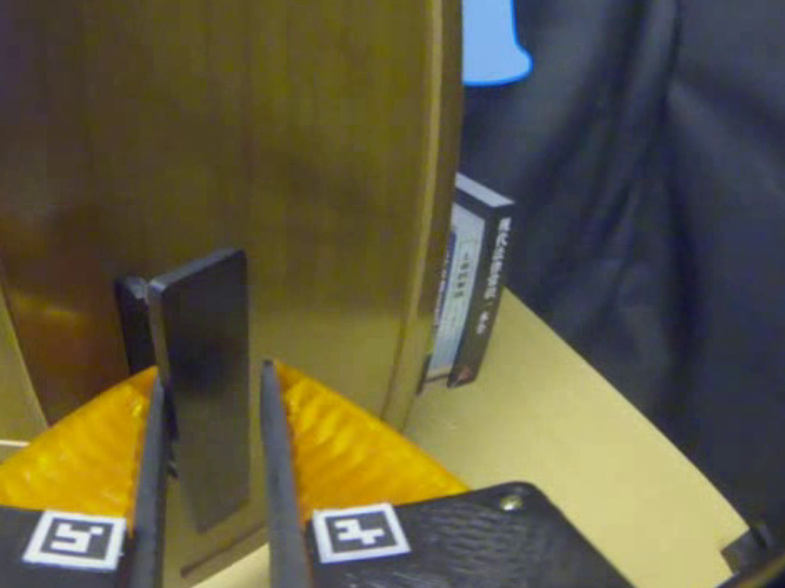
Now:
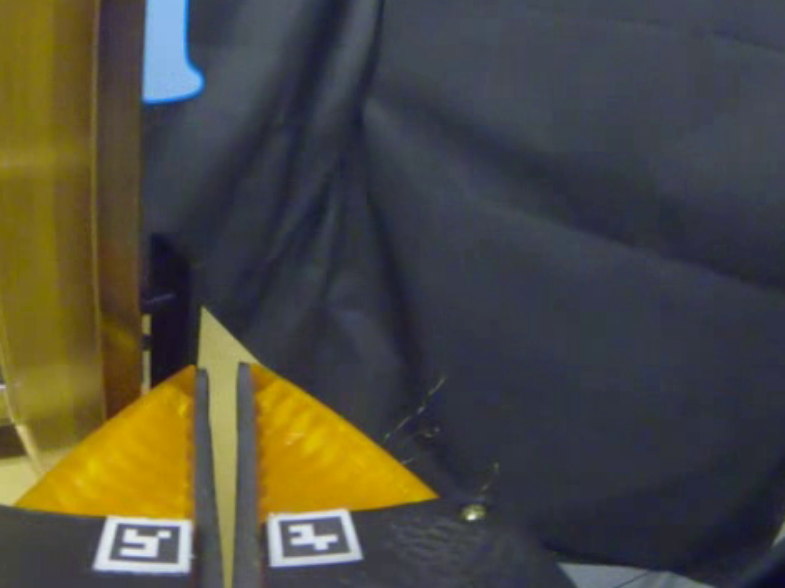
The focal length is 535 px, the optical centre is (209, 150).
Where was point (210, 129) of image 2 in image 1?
[539, 113]
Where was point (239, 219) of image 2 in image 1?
[557, 208]
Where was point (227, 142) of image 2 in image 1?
[553, 127]
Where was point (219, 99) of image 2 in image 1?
[546, 82]
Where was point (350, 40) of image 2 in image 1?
[654, 22]
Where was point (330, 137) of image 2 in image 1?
[640, 123]
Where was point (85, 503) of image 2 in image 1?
on the gripper
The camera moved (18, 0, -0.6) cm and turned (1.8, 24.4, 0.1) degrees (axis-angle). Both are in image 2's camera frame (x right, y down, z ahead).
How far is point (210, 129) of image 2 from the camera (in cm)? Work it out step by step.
In image 1: (539, 113)
Lens distortion: too large to triangulate
Estimated depth ≈ 93.1 cm
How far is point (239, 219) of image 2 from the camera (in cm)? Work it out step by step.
In image 1: (557, 208)
Lens distortion: too large to triangulate
Estimated depth ≈ 100.9 cm
